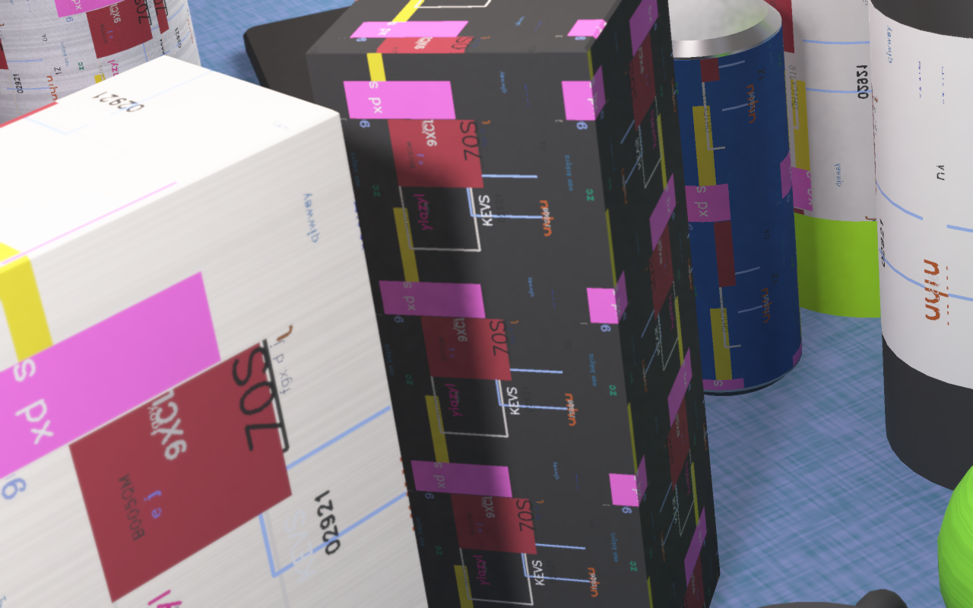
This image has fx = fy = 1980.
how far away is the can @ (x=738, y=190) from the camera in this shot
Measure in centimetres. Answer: 65.5 centimetres
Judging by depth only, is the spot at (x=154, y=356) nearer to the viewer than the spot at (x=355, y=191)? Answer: Yes
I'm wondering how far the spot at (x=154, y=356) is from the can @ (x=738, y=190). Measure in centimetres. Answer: 31.2 centimetres
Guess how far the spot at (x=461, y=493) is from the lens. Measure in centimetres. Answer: 52.4 centimetres
